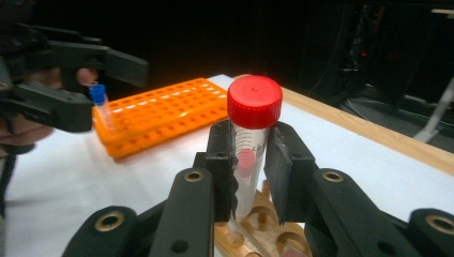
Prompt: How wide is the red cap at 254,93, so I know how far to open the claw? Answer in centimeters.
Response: 1.7 centimeters

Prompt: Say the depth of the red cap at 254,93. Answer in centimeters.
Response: 7.1 centimeters

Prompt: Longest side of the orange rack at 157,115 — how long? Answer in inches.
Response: 9.4 inches

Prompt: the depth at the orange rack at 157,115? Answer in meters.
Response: 0.391 meters

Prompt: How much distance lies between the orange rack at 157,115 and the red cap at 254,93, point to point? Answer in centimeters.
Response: 34.4 centimeters

